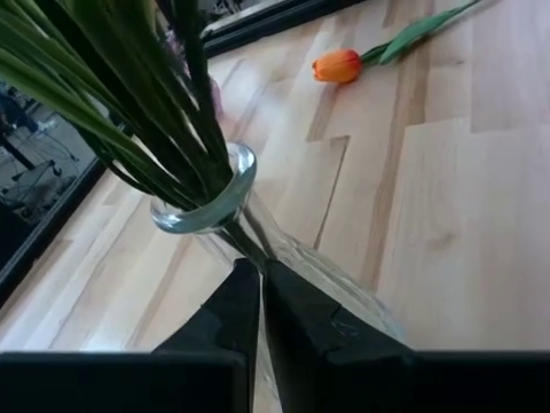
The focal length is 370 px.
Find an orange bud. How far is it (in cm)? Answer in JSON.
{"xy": [336, 68], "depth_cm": 36.1}
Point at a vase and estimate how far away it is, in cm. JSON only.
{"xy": [232, 225], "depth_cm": 10.3}
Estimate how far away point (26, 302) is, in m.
0.408
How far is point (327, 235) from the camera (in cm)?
25.8
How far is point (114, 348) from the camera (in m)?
0.291
